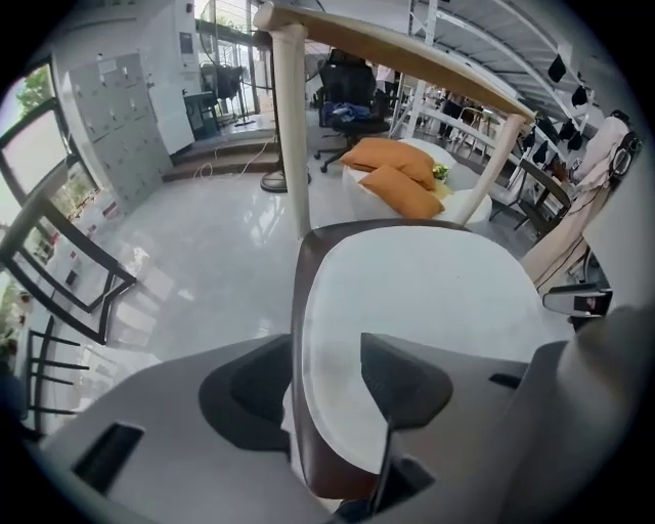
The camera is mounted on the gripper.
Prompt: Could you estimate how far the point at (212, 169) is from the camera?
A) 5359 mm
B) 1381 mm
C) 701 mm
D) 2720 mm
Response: B) 1381 mm

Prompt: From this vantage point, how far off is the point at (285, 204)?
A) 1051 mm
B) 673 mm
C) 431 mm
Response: A) 1051 mm

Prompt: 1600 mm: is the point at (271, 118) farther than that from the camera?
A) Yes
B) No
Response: A) Yes

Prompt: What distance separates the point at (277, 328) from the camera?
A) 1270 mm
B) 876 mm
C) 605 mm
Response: C) 605 mm

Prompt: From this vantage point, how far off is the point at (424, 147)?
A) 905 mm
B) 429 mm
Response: A) 905 mm

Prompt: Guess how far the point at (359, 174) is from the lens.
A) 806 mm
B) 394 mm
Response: A) 806 mm

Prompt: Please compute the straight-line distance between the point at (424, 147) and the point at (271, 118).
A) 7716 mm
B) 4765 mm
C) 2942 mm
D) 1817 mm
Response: C) 2942 mm

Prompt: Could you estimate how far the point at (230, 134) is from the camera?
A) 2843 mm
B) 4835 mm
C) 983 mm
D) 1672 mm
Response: D) 1672 mm

